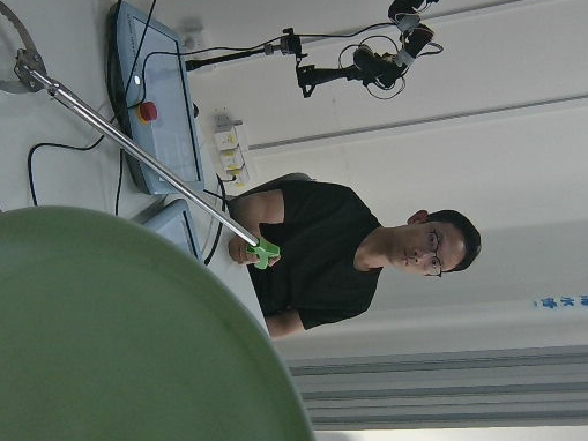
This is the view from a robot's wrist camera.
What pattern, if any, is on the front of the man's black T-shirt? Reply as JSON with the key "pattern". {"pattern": "none, plain"}
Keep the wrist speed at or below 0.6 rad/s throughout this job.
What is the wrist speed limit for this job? The wrist speed limit is 0.6 rad/s.
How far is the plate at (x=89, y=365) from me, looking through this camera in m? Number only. 0.197
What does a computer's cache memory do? It keeps frequently used data close to the processor so it can be reached faster.
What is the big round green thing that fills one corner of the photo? A green plate
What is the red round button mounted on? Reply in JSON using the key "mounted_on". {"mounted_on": "light blue-grey box"}
